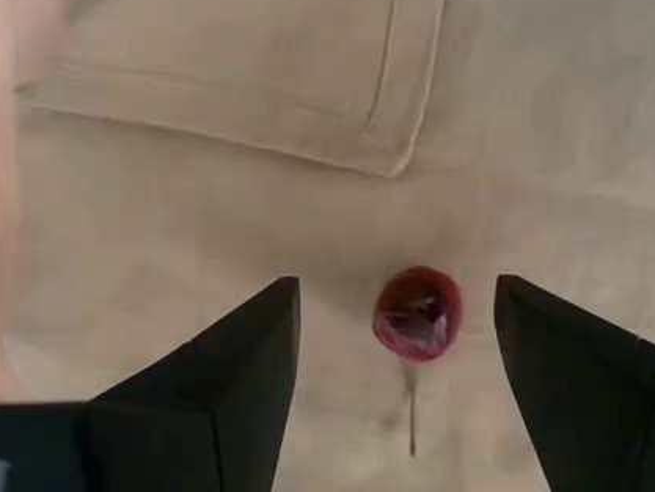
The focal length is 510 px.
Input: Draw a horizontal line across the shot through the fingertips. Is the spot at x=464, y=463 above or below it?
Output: The spot at x=464, y=463 appears below the fingertips in the shot.
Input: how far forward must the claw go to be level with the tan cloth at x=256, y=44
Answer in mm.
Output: The gripper's remaining advance to be level with the tan cloth at x=256, y=44 is 44 millimeters.
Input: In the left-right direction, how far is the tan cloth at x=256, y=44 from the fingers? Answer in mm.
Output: Measured sideways from the fingers, the position of the tan cloth at x=256, y=44 is 36 millimeters to the left.
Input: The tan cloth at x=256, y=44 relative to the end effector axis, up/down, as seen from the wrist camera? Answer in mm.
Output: Seen from the wrist camera, the tan cloth at x=256, y=44 sits off the gripper axis vertically, at 49 millimeters up.
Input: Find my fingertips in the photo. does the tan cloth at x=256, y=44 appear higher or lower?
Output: The tan cloth at x=256, y=44 is higher in the photo.
